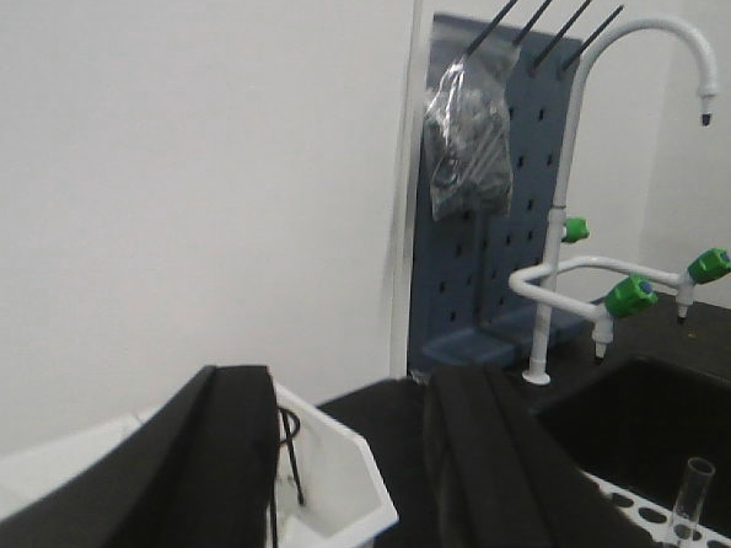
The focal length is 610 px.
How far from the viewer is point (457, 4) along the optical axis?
87.1 cm

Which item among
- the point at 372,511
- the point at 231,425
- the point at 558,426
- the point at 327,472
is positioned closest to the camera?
the point at 231,425

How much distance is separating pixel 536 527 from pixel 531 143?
104.0 centimetres

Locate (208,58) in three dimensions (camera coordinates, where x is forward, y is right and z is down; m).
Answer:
(0.651, -0.172, -0.236)

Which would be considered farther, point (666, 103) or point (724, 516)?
point (666, 103)

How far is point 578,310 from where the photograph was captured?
79.3 centimetres

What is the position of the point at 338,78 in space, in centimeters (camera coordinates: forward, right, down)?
(77.6, -3.6, -25.3)

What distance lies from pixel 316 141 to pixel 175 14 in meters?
0.233

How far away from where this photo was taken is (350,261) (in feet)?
2.875

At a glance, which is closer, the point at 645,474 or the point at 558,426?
the point at 558,426

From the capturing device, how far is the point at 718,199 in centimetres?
139.5

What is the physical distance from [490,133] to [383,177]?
0.564 feet

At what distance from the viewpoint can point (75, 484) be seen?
78 millimetres

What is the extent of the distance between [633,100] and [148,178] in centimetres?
109.1

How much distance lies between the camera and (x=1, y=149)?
21.42 inches

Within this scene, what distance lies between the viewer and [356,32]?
776 millimetres

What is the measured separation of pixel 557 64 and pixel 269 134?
577 millimetres

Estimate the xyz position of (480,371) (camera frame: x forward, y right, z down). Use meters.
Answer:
(0.124, 0.023, 0.020)

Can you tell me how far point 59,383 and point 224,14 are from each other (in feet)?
1.422

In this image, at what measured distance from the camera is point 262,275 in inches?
30.57

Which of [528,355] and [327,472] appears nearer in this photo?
[327,472]

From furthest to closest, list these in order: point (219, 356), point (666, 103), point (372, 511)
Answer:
1. point (666, 103)
2. point (219, 356)
3. point (372, 511)

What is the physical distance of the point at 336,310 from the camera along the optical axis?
2.893ft
